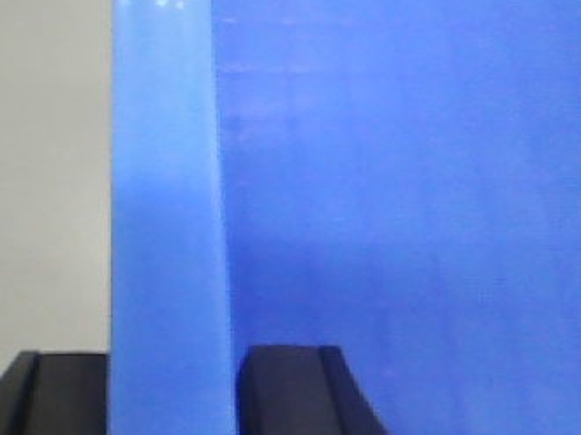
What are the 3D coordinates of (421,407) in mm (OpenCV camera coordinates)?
(41, 61, 295)

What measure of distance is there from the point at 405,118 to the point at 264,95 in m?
0.050

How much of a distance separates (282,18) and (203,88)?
0.811 ft

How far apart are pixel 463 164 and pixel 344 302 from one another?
62 millimetres

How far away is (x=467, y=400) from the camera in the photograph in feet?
0.919

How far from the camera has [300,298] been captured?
299 mm

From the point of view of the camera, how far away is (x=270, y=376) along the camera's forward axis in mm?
102

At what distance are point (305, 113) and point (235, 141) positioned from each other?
0.043m

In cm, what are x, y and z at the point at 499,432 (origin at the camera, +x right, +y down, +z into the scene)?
(6.1, 6.4, 28.0)

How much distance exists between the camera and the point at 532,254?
294 millimetres

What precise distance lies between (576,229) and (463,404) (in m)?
0.068

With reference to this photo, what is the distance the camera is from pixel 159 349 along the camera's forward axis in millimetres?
99

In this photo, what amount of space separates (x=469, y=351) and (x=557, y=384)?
25 mm

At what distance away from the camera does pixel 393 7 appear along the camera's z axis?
0.327 m

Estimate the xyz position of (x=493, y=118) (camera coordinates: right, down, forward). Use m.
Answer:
(0.068, -0.034, 0.309)

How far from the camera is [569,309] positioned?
0.939 feet

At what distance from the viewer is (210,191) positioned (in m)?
0.115

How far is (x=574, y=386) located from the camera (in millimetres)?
276
